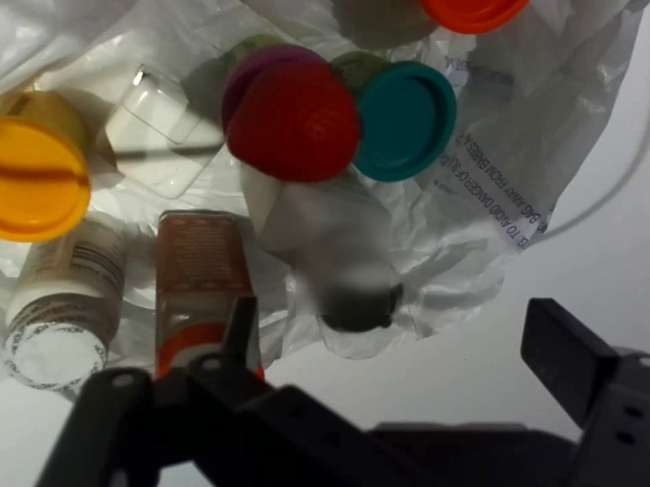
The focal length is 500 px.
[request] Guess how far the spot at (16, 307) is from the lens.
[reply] It's 19.9 centimeters away.
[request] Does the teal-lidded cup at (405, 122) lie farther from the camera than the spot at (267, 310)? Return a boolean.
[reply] False
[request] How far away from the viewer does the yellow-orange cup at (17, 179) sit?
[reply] The camera is 18.6 centimeters from the yellow-orange cup at (17, 179).
